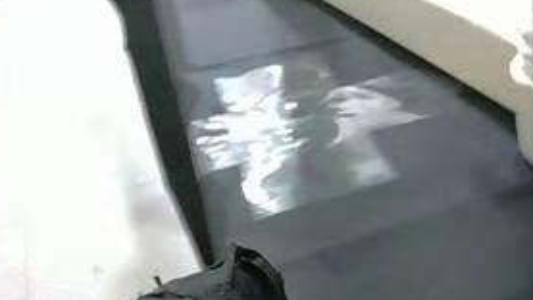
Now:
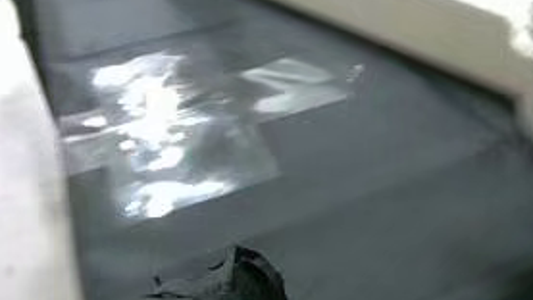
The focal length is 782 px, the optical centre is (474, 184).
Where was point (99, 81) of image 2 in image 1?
[221, 90]
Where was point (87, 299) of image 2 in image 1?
hidden
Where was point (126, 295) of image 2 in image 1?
hidden
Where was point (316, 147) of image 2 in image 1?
[427, 155]
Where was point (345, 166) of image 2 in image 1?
[455, 173]
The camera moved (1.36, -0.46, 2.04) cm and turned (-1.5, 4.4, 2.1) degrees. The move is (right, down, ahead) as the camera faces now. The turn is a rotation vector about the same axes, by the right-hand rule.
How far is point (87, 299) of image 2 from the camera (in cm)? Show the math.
In image 1: hidden, so can't triangulate
Estimated depth ≈ 20.3 cm
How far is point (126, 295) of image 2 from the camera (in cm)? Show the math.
In image 1: hidden, so can't triangulate
Estimated depth ≈ 20.1 cm
